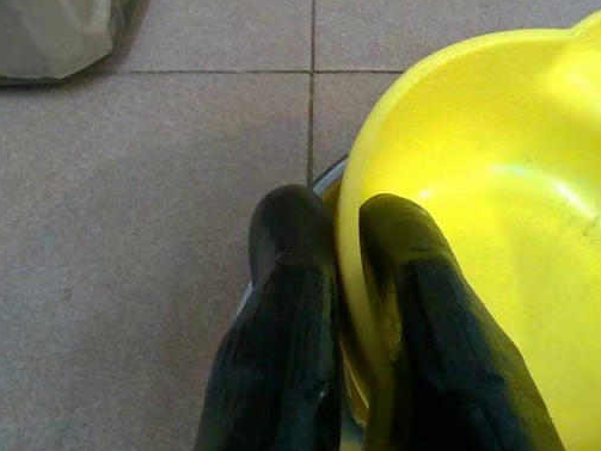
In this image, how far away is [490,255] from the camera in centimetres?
14.0

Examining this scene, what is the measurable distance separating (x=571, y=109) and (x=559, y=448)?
110 mm

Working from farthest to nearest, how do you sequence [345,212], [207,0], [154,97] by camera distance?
[207,0] > [154,97] > [345,212]

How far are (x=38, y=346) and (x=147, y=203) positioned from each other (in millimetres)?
55

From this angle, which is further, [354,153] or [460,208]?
[460,208]

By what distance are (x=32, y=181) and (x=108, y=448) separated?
9.9 centimetres

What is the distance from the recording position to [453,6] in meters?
0.218

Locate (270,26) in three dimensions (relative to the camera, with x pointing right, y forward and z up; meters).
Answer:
(-0.014, 0.214, 0.090)

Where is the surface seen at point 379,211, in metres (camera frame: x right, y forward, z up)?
(0.015, 0.091, 0.003)

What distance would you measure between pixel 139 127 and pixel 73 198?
3.7 cm

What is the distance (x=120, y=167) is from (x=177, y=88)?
0.141 feet

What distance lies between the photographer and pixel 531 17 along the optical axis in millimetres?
213

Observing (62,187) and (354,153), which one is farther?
(62,187)

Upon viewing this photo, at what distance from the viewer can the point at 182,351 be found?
142mm

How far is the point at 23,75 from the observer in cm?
18.3

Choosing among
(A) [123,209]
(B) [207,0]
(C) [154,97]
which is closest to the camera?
(A) [123,209]

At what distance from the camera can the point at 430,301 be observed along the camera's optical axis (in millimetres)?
65

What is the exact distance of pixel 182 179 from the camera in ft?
0.569

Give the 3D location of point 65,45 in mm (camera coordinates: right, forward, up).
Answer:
(-85, 173, 65)

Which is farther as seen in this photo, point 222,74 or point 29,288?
point 222,74

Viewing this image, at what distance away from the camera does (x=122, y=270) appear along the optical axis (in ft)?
0.514

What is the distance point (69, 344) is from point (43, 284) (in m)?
0.023

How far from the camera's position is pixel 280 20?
0.708 ft
